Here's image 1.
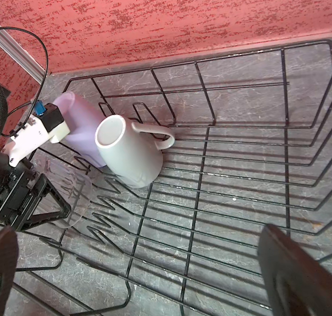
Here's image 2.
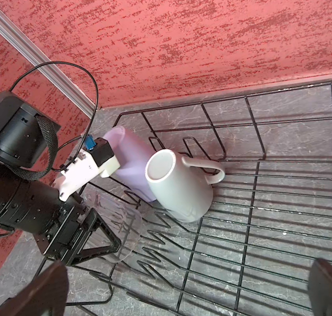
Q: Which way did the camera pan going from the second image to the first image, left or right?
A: right
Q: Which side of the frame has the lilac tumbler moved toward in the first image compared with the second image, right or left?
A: left
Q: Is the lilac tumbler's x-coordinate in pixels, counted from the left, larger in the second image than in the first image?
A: yes
